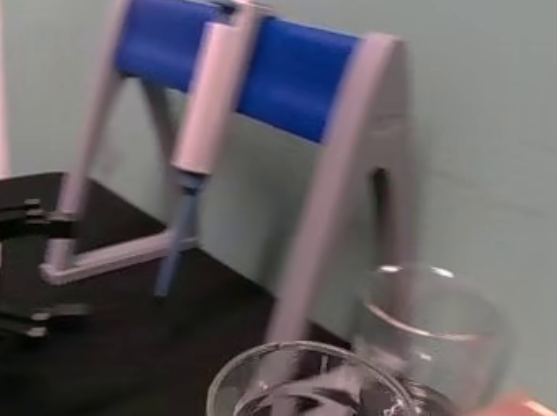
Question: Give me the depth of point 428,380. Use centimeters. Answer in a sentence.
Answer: I'd say 39.0 cm.

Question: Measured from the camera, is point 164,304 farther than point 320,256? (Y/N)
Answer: Y

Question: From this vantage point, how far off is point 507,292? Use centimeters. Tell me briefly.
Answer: 44.4 cm.

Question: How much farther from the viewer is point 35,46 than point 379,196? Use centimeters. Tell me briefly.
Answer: Something like 49.4 cm.

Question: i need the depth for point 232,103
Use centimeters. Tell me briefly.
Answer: Depth: 44.2 cm.

